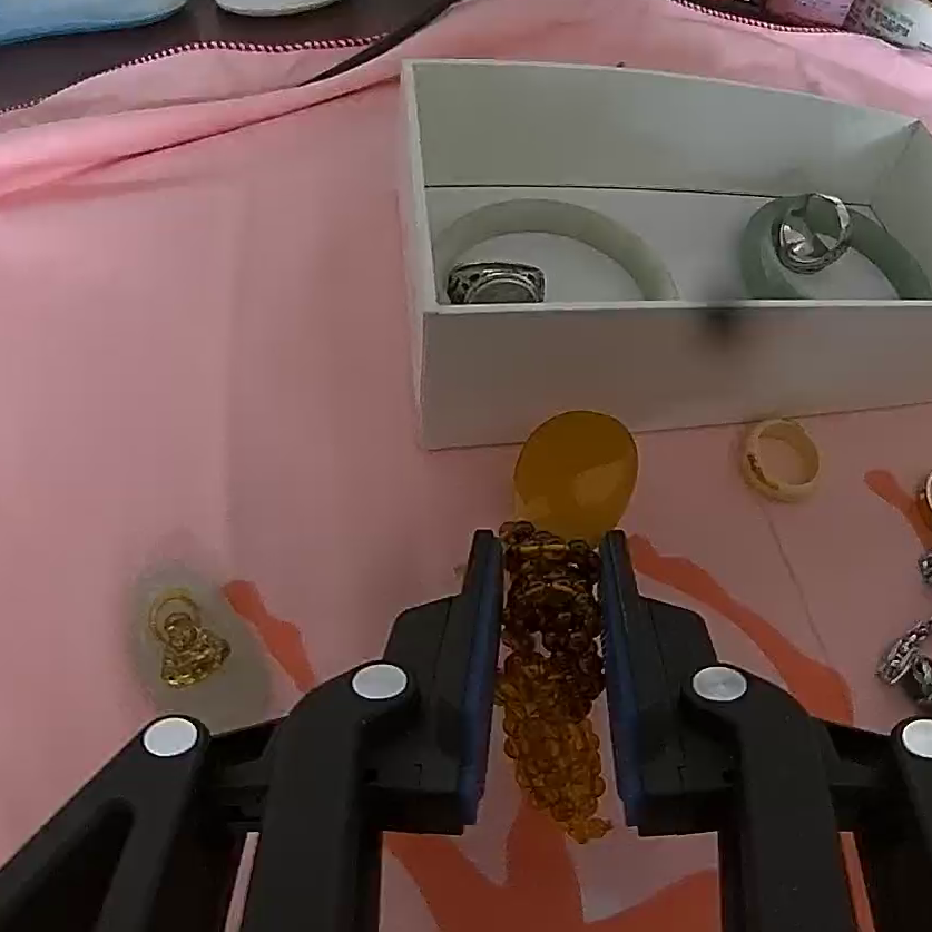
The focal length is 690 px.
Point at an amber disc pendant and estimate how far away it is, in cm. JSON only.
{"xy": [578, 474], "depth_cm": 13.3}
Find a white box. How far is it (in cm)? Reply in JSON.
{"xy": [725, 356], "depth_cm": 14.6}
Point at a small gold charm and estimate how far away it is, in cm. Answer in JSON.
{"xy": [186, 643], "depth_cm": 11.6}
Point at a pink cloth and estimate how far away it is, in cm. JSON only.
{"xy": [47, 402], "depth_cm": 14.0}
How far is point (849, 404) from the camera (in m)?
0.18
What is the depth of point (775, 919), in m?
0.04
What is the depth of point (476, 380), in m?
0.14
